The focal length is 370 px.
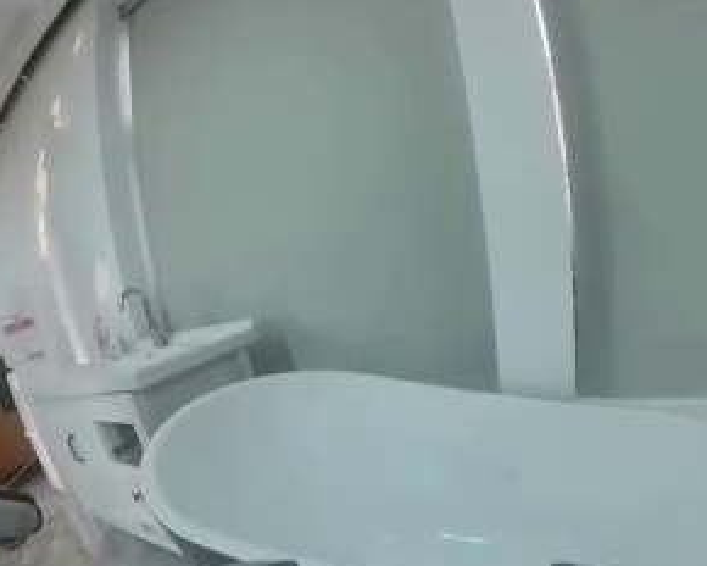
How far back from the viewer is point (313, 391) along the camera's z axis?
1045mm

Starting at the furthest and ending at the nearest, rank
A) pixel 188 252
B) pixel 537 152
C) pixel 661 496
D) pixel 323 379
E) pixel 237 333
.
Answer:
pixel 188 252 → pixel 237 333 → pixel 323 379 → pixel 537 152 → pixel 661 496

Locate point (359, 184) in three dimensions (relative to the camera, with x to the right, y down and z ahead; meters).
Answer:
(0.015, -0.314, 1.203)

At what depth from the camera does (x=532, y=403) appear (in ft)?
2.640

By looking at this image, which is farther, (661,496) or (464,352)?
(464,352)

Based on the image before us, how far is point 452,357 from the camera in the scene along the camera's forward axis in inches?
43.39

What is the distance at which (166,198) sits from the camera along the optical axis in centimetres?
165.3

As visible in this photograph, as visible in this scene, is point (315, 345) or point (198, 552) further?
point (315, 345)

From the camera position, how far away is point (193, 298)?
1.641 meters

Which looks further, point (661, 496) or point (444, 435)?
point (444, 435)

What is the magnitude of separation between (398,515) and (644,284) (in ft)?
3.108

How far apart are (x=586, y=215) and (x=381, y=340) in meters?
0.732

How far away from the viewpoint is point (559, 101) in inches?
35.77

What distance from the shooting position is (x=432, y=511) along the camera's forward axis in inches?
33.12

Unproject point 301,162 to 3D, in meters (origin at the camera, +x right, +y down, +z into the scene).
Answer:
(-0.181, -0.413, 1.298)

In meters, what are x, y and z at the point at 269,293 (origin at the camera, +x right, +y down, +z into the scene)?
(-0.319, 0.036, 1.425)

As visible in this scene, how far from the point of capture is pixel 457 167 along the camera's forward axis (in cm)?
105.0

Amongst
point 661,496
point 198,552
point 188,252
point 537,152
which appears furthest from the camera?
point 188,252

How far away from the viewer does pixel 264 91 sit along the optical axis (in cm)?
134.4

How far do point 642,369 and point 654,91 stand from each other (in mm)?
782

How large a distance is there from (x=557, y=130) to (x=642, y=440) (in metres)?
0.761

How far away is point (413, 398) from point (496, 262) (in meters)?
0.426

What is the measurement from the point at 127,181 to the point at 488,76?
64.05 inches
